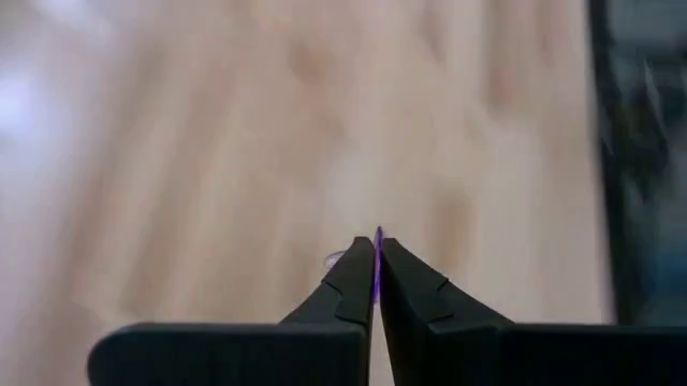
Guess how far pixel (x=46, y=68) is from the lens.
28.5 cm
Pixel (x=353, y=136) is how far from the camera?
27.9 cm
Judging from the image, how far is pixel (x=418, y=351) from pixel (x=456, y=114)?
25.7 cm
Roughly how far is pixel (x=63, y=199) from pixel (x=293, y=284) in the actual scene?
18.1 cm
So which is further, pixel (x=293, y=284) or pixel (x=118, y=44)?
pixel (x=118, y=44)
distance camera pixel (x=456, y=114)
29.0 cm
